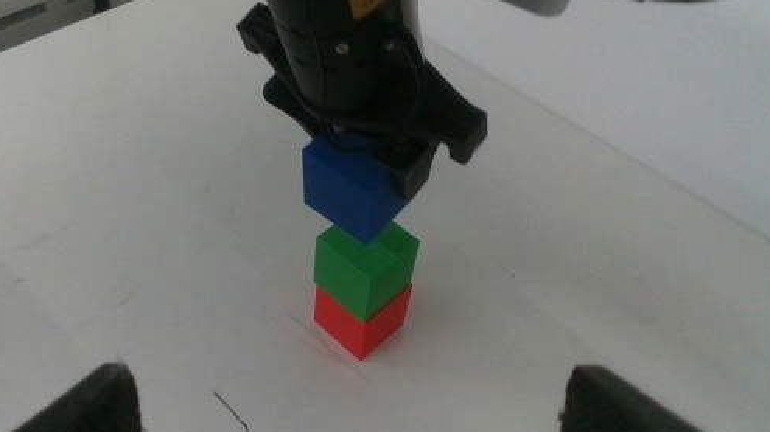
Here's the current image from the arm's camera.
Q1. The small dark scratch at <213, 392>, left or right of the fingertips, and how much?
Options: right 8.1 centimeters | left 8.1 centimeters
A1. left 8.1 centimeters

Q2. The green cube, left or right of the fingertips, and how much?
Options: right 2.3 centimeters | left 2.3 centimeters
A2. right 2.3 centimeters

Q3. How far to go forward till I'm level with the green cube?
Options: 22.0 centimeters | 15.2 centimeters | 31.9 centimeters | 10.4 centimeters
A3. 31.9 centimeters

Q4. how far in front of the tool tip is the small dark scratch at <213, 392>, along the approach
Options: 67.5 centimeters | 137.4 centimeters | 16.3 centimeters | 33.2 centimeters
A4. 33.2 centimeters

